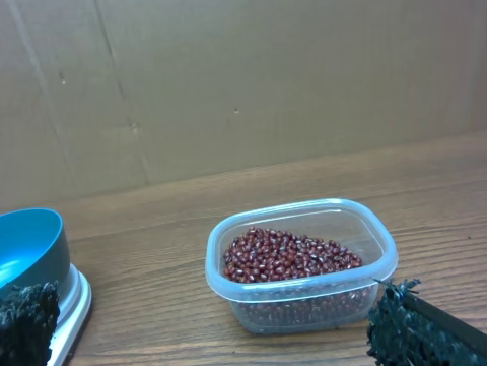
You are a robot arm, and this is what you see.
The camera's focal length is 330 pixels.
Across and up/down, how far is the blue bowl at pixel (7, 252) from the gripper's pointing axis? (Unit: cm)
left by 25.7; down by 16.8
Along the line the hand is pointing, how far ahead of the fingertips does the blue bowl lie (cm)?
24.7
